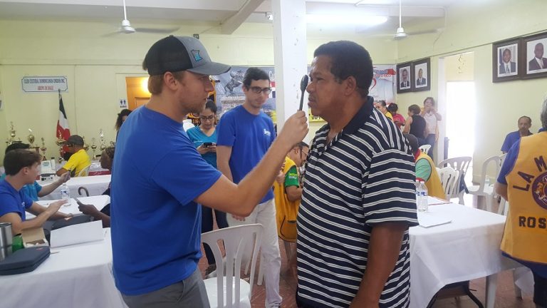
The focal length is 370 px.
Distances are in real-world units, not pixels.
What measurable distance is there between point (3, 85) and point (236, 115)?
20.4 ft

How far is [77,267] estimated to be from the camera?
1.75m

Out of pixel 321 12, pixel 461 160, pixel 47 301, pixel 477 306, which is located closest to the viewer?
pixel 47 301

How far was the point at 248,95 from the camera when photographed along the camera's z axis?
8.17ft

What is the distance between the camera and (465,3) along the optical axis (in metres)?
6.88

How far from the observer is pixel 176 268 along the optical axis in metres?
1.14

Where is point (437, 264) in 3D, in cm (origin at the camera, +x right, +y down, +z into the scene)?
(89, 60, 200)

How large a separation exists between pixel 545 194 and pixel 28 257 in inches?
94.4

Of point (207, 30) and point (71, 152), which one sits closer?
point (71, 152)

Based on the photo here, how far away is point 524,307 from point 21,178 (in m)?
3.46

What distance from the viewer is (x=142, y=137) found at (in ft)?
3.46

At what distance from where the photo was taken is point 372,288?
40.1 inches

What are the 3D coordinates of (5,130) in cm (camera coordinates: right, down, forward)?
(-477, -41, 655)

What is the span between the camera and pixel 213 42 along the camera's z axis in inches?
297

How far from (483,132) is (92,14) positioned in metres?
7.30

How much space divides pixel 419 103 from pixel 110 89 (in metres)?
6.59

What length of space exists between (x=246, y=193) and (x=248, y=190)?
0.01 metres

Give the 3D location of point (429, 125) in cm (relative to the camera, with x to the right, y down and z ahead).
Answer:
(319, -58, 754)

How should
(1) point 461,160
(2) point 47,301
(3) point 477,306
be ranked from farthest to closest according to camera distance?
(1) point 461,160, (3) point 477,306, (2) point 47,301

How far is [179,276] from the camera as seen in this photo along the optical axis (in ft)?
3.75

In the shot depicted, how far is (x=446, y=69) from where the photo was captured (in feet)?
28.1

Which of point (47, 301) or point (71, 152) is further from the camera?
point (71, 152)
